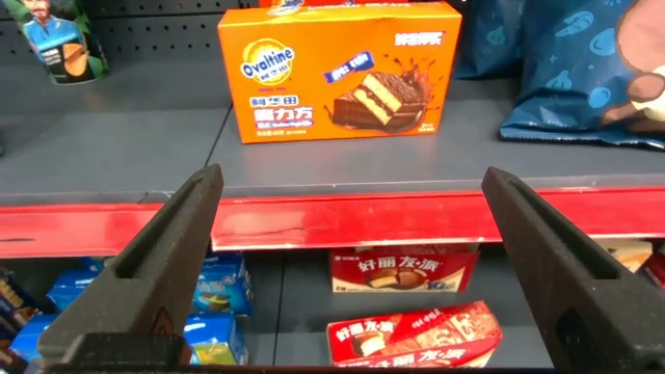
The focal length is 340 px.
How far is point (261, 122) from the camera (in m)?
0.29
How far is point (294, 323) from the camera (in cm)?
60.8
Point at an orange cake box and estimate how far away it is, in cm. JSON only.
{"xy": [338, 68], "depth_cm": 26.7}
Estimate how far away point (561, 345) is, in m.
0.08
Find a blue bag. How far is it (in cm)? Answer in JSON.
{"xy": [592, 98], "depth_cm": 26.4}
